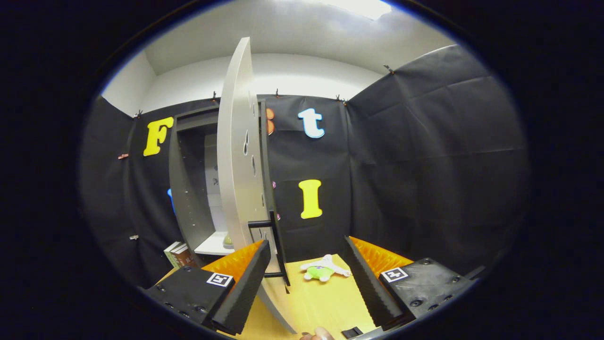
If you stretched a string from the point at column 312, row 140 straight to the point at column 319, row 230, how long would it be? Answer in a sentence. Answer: The distance is about 3.0ft.
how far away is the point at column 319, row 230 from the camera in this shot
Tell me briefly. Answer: Maybe 4.2ft.
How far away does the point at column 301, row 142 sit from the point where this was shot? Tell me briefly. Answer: 4.3ft.
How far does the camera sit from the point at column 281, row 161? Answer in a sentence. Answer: Its depth is about 4.1ft.
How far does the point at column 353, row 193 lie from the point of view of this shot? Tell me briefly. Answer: Estimated at 4.5ft.
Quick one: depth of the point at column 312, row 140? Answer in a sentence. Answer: The depth is 4.4ft.
